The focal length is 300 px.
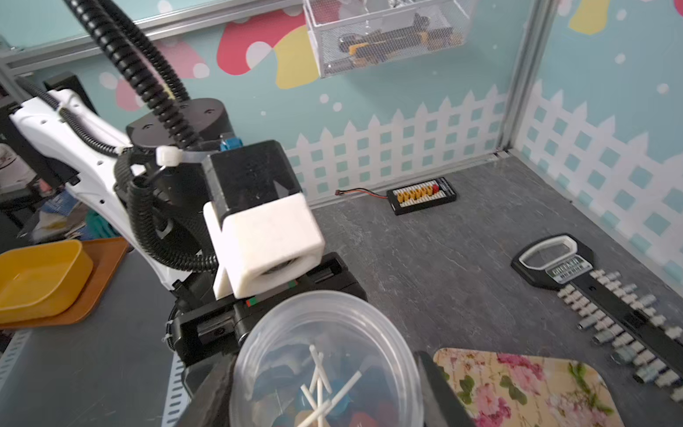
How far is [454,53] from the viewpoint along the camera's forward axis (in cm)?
68.7

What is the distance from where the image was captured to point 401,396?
8.7 cm

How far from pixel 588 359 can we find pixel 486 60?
1.929ft

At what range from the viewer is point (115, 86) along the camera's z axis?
21.57 inches

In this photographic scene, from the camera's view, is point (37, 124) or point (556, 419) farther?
point (556, 419)

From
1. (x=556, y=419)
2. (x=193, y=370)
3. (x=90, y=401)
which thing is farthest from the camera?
(x=90, y=401)

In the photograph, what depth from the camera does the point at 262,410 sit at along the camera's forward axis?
0.08 m

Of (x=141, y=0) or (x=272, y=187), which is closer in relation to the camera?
(x=272, y=187)

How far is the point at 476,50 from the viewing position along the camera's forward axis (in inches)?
27.40

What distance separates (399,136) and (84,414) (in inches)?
32.75

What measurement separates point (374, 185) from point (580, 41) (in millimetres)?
502

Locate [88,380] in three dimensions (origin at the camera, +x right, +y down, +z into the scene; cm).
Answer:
(-45.6, 28.1, 49.3)

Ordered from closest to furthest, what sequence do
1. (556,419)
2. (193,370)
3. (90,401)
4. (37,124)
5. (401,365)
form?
(401,365) → (193,370) → (37,124) → (556,419) → (90,401)

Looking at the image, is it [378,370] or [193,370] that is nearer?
[378,370]

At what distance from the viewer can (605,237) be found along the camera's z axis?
23.80 inches

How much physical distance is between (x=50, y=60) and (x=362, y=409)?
0.72 metres

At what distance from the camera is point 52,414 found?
0.46m

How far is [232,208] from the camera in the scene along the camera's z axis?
98 mm

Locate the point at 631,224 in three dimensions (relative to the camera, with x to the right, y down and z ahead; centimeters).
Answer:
(54.7, 2.0, 61.1)

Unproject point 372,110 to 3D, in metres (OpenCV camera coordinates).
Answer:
(0.071, -0.233, 0.720)

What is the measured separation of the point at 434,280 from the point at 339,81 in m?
0.44

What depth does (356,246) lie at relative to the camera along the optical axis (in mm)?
648

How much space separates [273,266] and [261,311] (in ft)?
0.20
